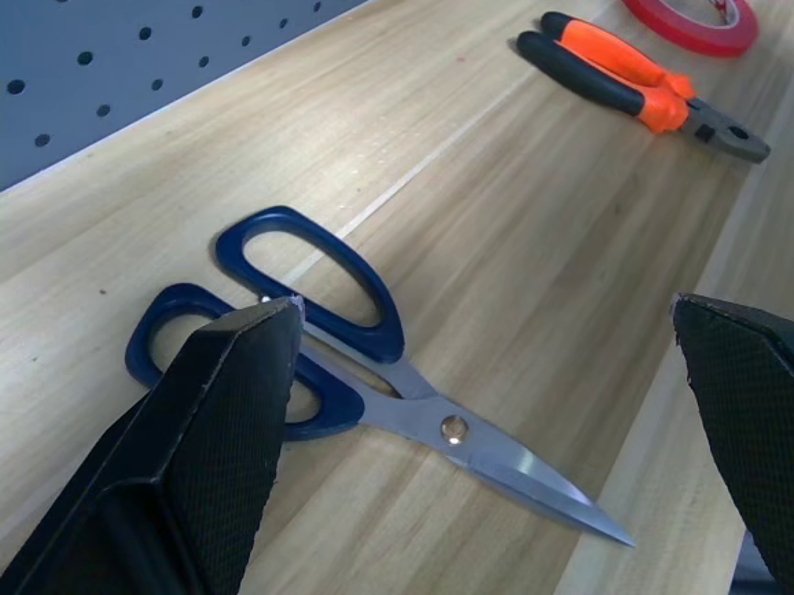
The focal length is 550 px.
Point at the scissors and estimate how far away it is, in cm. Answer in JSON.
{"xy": [581, 55], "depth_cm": 33.2}
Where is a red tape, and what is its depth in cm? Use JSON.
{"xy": [728, 39], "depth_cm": 38.5}
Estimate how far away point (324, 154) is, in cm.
24.2
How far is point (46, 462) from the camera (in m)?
0.154
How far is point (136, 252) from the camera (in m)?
0.195
